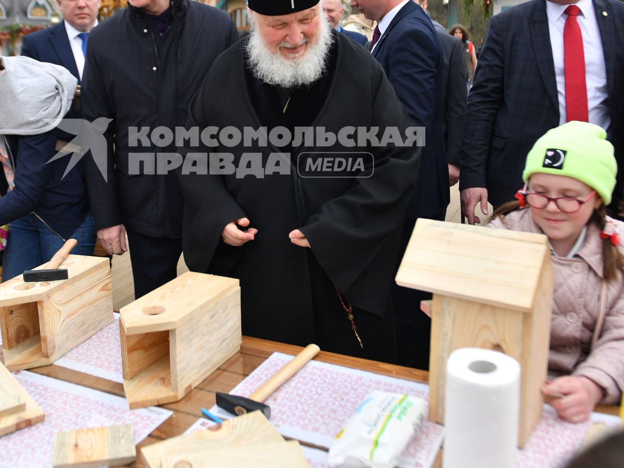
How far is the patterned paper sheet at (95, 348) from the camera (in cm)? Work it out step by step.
Opposite edges: (116, 312), (116, 382)
Physical size across the view ≈ 19.6 cm
Size in the image = 382 − 312 = 70 px
Focal length ≈ 620 px
Distance from the camera = focal length × physical size / size in the image = 620 × 19.6 / 70 = 173.6 cm
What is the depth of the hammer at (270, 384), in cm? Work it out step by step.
Opposite edges: (216, 405), (320, 351)
Physical size across the view ≈ 27.3 cm
Size in the image = √((320 − 216)² + (405 − 351)²) = 117 px
Distance from the camera = focal length × physical size / size in the image = 620 × 27.3 / 117 = 144.7 cm
